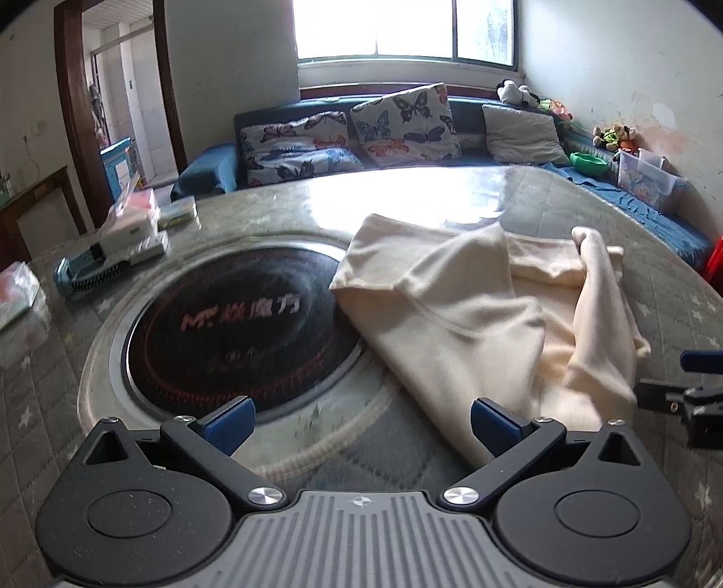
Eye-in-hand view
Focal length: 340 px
Operator: i need the depth for the surface at (525, 120)
Roughly is fine.
Robot: ~1.8 m
Operator: Taking depth into account, what's the distance between the surface at (146, 147) and the black cooktop disc at (226, 335)? Roughly is fine.
Robot: ~4.4 m
Operator: Can you see a cream garment? Answer yes or no.
Robot: Yes
